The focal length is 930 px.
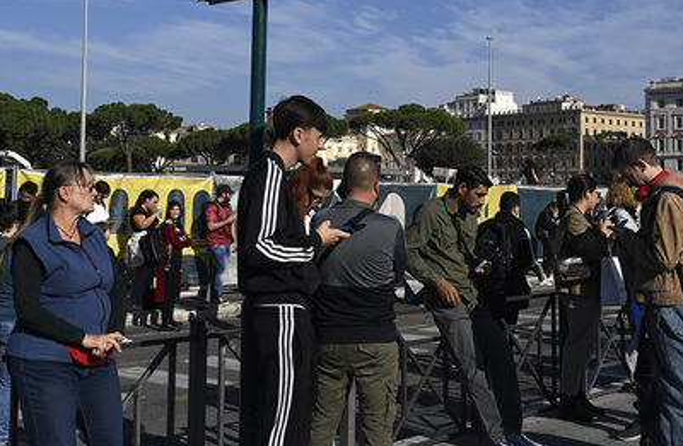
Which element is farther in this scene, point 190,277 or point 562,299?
point 190,277

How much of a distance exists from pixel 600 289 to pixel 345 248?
330 centimetres

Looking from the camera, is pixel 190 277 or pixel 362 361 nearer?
pixel 362 361

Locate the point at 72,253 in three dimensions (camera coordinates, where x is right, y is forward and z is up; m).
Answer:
(-1.16, 4.05, -0.13)

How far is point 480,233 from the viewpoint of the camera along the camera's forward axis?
20.8 ft

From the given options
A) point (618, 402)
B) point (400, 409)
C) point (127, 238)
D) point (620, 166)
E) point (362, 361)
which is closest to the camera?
point (362, 361)

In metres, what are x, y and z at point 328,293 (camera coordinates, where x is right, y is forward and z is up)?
(-0.06, 4.35, -0.32)

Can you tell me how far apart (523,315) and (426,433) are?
8043mm

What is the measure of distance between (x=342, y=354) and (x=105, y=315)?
1076mm

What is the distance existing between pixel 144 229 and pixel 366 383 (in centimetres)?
941

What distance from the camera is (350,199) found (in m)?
4.65

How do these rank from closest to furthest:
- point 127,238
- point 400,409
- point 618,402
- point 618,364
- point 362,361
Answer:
point 362,361
point 400,409
point 618,402
point 618,364
point 127,238

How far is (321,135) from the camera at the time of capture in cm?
389

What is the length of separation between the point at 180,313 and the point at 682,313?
1085 cm

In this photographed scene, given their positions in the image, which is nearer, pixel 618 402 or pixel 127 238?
pixel 618 402

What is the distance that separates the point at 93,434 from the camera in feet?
13.5

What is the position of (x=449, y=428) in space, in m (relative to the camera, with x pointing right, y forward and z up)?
(0.78, 6.83, -1.46)

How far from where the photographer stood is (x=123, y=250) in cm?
1530

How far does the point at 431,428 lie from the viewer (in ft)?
23.4

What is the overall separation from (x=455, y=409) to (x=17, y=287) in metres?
4.46

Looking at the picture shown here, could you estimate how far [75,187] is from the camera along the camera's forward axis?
167 inches

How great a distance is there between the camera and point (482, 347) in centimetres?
633

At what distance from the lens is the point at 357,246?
4333mm
